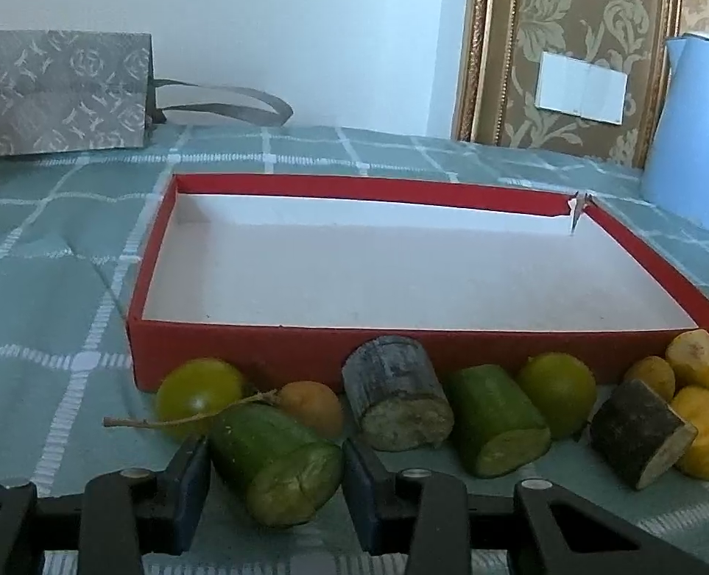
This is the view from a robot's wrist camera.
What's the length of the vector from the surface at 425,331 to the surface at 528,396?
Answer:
51 mm
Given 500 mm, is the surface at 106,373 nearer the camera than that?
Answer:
yes
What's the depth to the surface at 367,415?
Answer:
191 mm
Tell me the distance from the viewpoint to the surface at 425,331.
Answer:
216 mm
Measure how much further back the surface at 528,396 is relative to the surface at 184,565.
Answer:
73 mm
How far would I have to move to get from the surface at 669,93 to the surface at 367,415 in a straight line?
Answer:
629 mm
